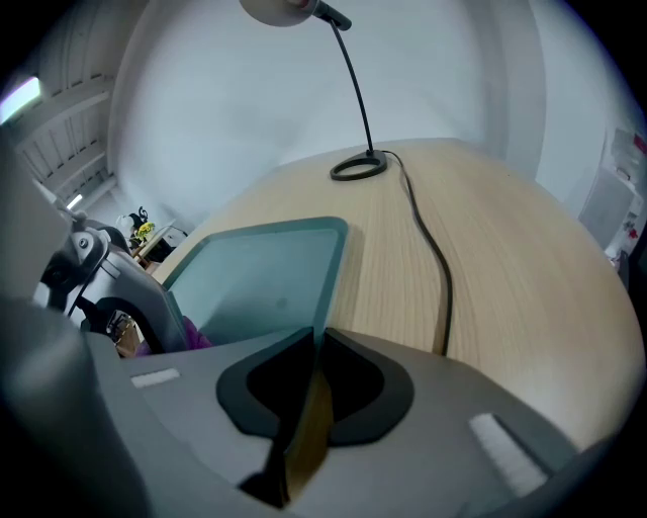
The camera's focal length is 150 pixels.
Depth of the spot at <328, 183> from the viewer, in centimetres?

33.6

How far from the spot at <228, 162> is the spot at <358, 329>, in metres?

1.201

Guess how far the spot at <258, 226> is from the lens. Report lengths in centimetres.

24.5

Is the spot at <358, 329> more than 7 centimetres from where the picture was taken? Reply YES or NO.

YES

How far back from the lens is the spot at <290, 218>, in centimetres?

26.4

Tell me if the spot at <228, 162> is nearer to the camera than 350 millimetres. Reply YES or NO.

NO

